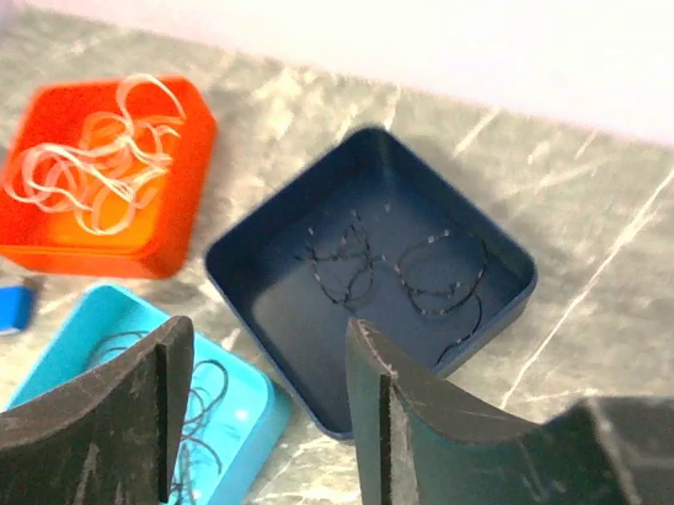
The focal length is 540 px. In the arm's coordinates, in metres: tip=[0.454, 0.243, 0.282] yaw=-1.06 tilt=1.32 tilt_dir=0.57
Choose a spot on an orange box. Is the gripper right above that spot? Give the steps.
Orange box: pixel (151, 258)
Going straight down, the gripper lands at: (371, 442)
Gap right in the image ~ -0.169 m
Gap up in the image ~ 0.146 m
Image right, in the arm's axes = (cos(yaw), sin(yaw)) = (cos(-1.06), sin(-1.06)) = (0.489, -0.872)
Image up, in the arm's axes = (-sin(yaw), cos(yaw)) = (0.872, 0.489)
Move = gap right * image right + gap up * image up = -0.169 * (0.489, -0.872) + 0.146 * (0.872, 0.489) = (0.045, 0.219) m
New position = tip + move = (0.454, 0.243) + (0.045, 0.219) = (0.499, 0.462) m
Length of the move = sqrt(0.045**2 + 0.219**2) = 0.224 m
Lined up (within 0.02 m)? 0.224 >= 0.02, so no
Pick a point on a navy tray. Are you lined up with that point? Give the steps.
Navy tray: pixel (369, 198)
Going straight down, the gripper lands at: (371, 442)
Gap right in the image ~ 0.011 m
Gap up in the image ~ 0.202 m
Image right, in the arm's axes = (cos(yaw), sin(yaw)) = (cos(-1.06), sin(-1.06)) = (0.489, -0.872)
Image up, in the arm's axes = (-sin(yaw), cos(yaw)) = (0.872, 0.489)
Move = gap right * image right + gap up * image up = 0.011 * (0.489, -0.872) + 0.202 * (0.872, 0.489) = (0.182, 0.089) m
New position = tip + move = (0.454, 0.243) + (0.182, 0.089) = (0.636, 0.332) m
Length of the move = sqrt(0.182**2 + 0.089**2) = 0.203 m
Lined up (within 0.02 m)? 0.203 >= 0.02, so no
